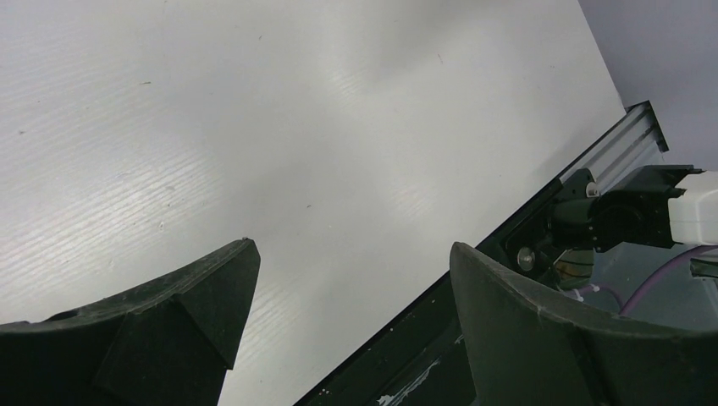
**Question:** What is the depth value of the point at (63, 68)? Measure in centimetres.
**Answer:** 27.6 centimetres

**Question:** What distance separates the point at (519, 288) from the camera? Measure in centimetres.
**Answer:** 9.3 centimetres

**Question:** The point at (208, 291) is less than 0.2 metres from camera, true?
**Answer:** yes

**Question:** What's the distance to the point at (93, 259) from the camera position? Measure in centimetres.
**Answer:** 27.5 centimetres

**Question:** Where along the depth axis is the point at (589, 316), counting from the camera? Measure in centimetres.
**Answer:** 7.4 centimetres

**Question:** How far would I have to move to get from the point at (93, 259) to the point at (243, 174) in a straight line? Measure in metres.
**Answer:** 0.130 metres

